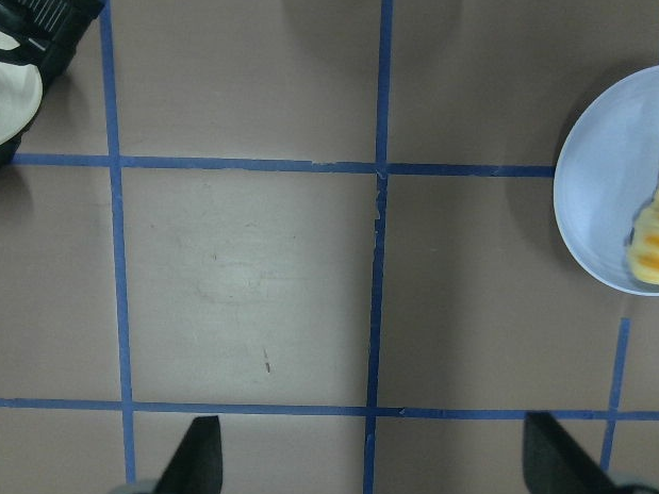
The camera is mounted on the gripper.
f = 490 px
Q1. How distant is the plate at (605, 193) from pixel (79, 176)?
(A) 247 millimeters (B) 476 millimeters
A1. (B)

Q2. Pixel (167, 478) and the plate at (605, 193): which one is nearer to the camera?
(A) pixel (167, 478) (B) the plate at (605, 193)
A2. (A)

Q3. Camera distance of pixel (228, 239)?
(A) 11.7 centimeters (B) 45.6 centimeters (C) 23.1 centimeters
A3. (B)

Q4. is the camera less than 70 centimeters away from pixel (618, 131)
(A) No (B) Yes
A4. (B)

